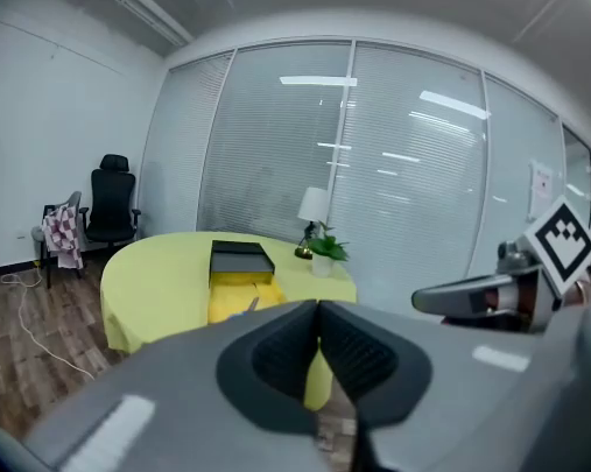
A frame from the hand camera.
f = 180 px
Depth to the spot at pixel (408, 215), please. No need to be exact.

Estimated at 988 millimeters.

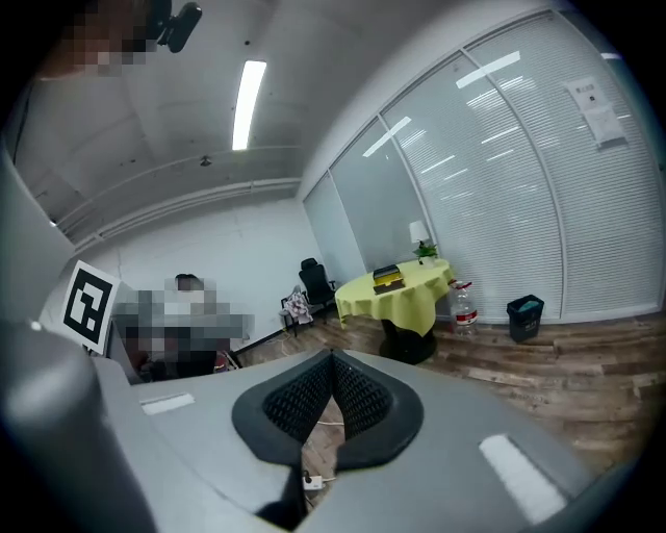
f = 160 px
Depth to the spot at pixel (264, 357), please. No need to be exact.

Estimated at 2020 millimeters.

